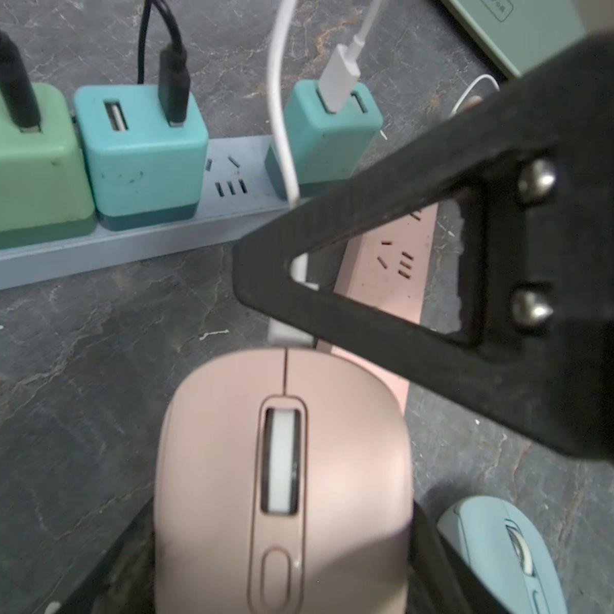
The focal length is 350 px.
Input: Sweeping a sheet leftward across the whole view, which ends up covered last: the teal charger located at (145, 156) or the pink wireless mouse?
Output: the teal charger
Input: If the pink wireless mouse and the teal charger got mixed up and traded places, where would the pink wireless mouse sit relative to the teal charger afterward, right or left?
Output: left
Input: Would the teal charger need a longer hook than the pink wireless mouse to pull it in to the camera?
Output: yes
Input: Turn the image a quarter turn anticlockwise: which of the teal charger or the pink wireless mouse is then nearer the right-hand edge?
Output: the pink wireless mouse
